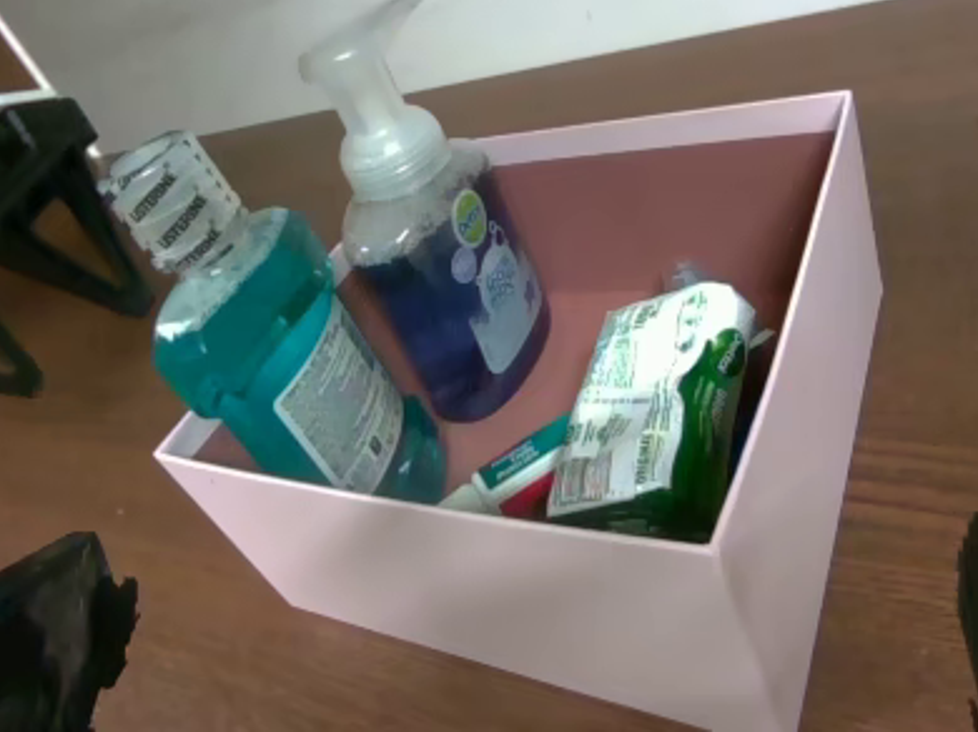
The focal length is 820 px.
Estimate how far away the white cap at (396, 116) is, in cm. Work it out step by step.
Real span ≈ 6.5 cm
Opposite edges: (355, 21), (425, 182)
Span in the image = sqrt((425 - 355)^2 + (182 - 21)^2) = 176 px
Depth = focal length * real span / span in the image = 820 * 6.5 / 176 = 30.3 cm
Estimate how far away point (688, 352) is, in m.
0.270
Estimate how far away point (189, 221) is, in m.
0.239
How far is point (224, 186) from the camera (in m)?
0.248
